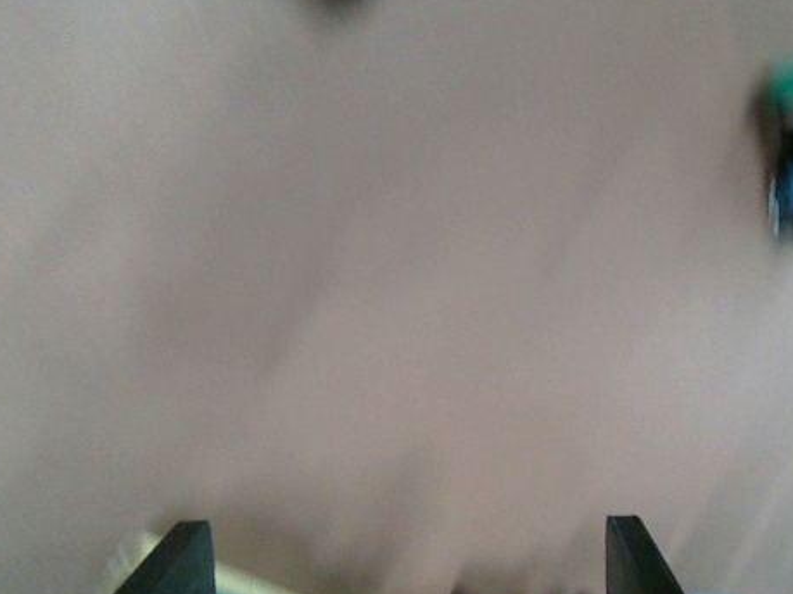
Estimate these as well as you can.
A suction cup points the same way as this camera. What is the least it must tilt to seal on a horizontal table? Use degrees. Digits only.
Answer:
25
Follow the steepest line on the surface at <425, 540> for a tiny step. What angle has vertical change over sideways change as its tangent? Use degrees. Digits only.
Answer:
0
